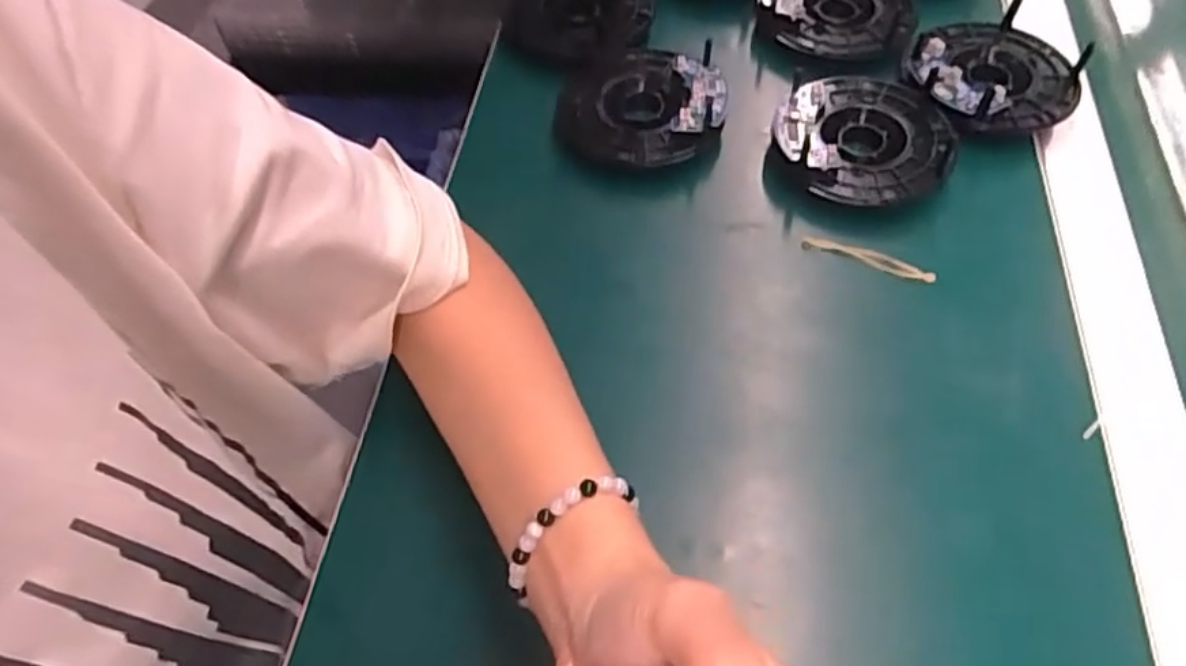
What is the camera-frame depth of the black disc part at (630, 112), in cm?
47.2
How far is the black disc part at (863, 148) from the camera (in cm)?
44.9
